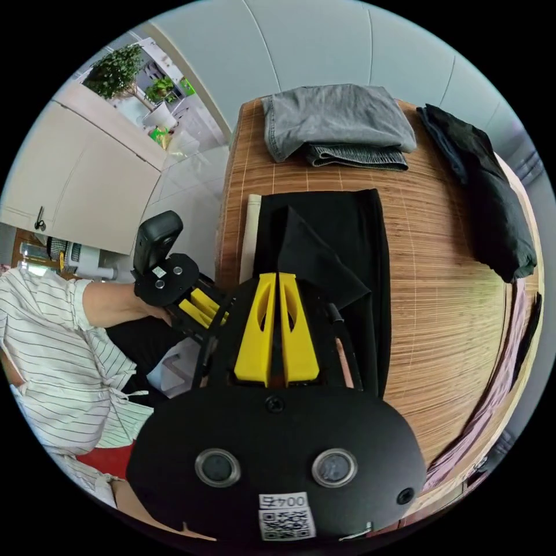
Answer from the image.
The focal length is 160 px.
Looking at this photo, what's the depth of point (321, 166), in cm? No need to be exact.
32 centimetres.
I'm checking: point (270, 260) further than 10 centimetres from the camera?
Yes.
Report the depth value at point (351, 254). I need it in cm. No need to be exact.
29 centimetres.
